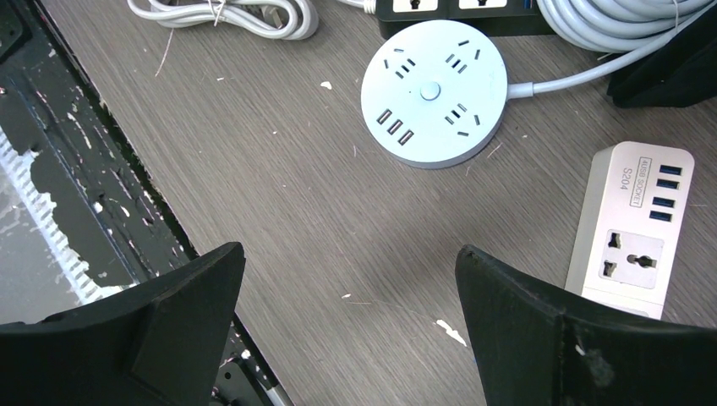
### To shove the plug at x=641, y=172 toward the middle of the image, which side of it do you press on, left or right?
right

### Suppose the white socket strip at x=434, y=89 stays put and the plug is blown away from it. Would the plug drift to the right in the photo?
yes

### Which side of the white socket strip do I put my fingers on to slide it farther from the gripper, right or left, in the camera view?
left

### Treating the image as a 2D array with row 0 at the bottom, is the black adapter in a higher-numbered row than the plug?
yes

